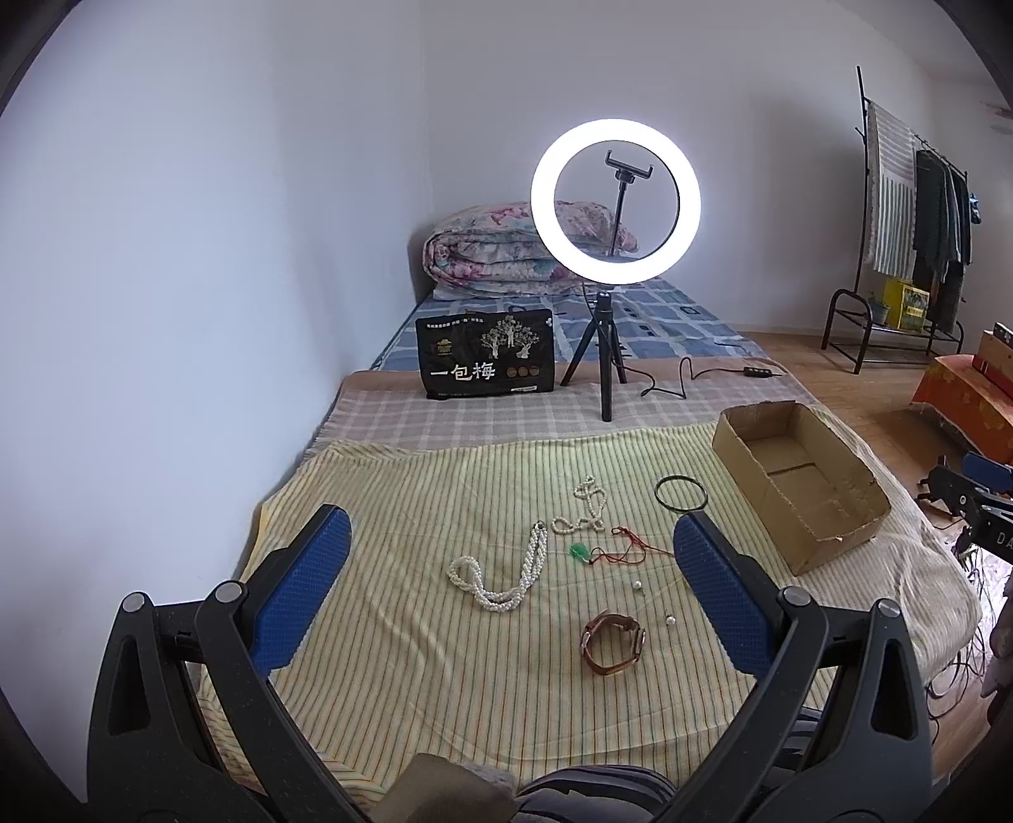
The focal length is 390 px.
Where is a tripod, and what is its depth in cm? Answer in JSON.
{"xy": [603, 321], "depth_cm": 60.7}
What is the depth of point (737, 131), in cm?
132.3
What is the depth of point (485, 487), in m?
0.482
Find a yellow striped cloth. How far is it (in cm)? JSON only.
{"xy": [399, 670], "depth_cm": 27.3}
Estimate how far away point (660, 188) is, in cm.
152.9
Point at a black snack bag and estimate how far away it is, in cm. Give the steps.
Position in the image: (476, 352)
Endpoints: (419, 357), (554, 349)
Span in pixels = sqrt((554 - 419)**2 + (357 - 349)**2) = 135 px
Actual span ~ 23.3 cm
Depth = focal length * actual span / span in pixels = 390 * 23.3 / 135 = 67.3 cm
